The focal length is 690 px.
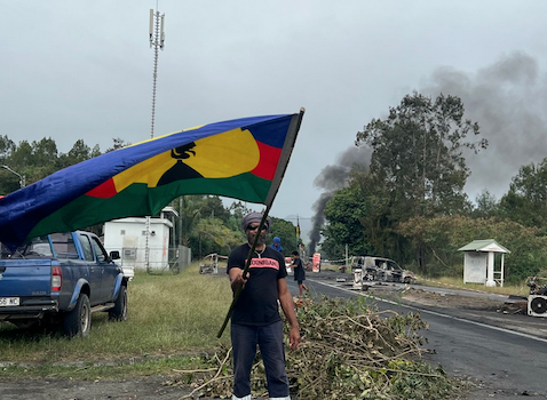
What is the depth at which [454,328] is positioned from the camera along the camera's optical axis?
15287 mm

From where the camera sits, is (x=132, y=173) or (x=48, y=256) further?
(x=48, y=256)

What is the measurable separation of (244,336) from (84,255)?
24.4ft

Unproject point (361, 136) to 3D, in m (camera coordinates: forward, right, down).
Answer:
(68.59, 8.74, -6.35)

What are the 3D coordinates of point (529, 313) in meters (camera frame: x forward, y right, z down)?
(18.95, 7.01, 3.12)

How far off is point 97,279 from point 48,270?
8.01 feet

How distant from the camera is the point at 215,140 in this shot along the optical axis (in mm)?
7012

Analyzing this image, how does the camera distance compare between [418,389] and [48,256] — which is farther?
[48,256]

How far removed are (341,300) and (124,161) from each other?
14.3 feet

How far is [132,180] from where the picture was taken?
726cm

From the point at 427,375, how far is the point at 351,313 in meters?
1.75

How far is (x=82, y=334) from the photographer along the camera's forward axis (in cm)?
1164

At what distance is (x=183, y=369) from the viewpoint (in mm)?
8970

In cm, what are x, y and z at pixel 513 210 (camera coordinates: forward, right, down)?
(7765, 2705, 122)

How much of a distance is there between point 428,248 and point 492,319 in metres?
44.8

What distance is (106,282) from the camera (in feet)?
44.6

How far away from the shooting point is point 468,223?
175 ft

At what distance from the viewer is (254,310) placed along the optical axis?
598 cm

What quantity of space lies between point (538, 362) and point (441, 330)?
169 inches

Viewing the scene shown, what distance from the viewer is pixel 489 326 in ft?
53.1

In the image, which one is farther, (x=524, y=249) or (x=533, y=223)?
(x=533, y=223)

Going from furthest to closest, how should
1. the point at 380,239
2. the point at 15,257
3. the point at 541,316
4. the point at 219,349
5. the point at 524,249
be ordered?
the point at 380,239 → the point at 524,249 → the point at 541,316 → the point at 15,257 → the point at 219,349

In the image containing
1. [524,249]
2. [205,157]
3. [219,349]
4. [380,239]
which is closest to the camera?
[205,157]
